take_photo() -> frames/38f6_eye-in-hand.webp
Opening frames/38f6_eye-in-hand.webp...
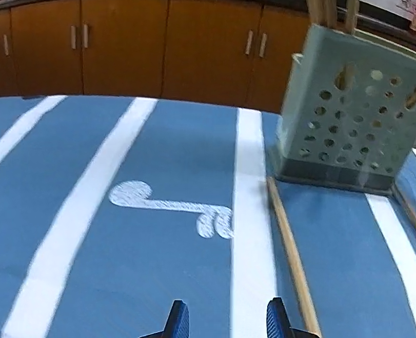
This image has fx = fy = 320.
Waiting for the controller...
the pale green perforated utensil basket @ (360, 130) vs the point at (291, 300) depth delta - 7.3 centimeters
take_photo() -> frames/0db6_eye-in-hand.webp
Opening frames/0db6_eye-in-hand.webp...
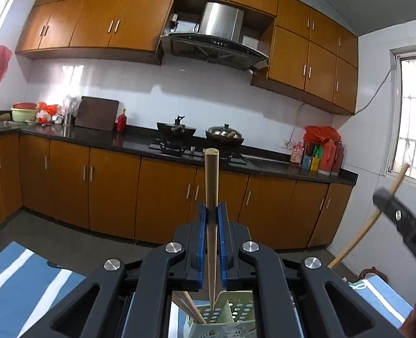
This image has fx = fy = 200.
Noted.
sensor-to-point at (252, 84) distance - 179.2 centimeters
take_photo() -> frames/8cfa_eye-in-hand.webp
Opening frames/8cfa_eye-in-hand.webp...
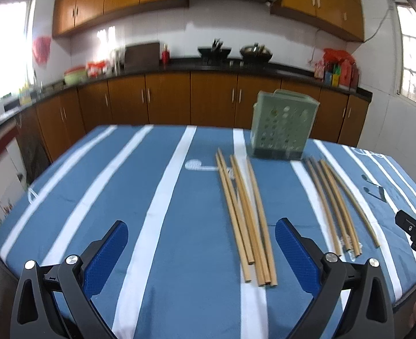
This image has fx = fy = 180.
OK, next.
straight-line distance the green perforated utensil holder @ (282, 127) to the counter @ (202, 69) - 115.3 centimeters
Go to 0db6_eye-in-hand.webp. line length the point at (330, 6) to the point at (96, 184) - 283.1 centimeters
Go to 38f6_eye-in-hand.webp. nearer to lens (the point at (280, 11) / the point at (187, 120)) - the point at (187, 120)
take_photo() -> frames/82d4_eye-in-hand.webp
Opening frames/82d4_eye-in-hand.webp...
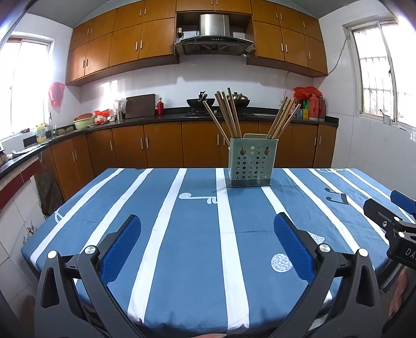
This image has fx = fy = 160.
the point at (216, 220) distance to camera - 32.0 centimeters
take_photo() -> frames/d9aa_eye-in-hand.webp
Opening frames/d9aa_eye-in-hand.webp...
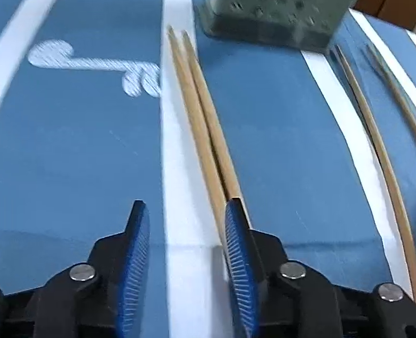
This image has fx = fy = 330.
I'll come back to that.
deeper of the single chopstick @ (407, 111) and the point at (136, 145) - the single chopstick @ (407, 111)
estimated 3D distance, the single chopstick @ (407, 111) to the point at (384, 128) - 5.4 centimeters
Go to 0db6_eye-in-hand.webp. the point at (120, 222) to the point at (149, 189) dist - 36.3 centimeters
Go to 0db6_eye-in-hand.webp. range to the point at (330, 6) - 129.7 centimeters
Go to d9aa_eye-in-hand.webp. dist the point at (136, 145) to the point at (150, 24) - 13.0 centimeters
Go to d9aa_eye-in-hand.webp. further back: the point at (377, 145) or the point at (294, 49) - the point at (294, 49)
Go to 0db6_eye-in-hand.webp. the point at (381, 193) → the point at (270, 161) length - 179.0 centimeters
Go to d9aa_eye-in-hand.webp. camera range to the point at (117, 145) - 17.6 centimeters
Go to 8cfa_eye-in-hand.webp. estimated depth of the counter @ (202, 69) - 123.6 centimeters
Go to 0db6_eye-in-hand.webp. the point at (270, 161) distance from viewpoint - 186.6 centimeters
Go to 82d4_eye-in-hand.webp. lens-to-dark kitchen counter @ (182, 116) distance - 156.5 centimeters
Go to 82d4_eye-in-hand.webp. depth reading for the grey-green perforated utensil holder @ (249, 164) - 42.8 centimeters
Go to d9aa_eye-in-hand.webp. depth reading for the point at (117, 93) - 19.8 centimeters
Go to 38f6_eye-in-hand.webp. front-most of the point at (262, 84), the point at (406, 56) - the point at (406, 56)
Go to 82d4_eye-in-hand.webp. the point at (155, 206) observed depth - 36.2 centimeters
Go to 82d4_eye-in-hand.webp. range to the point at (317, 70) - 145.3 centimeters
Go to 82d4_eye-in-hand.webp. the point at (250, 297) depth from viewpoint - 15.6 centimeters
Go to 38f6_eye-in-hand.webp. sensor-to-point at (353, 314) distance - 17.0 centimeters
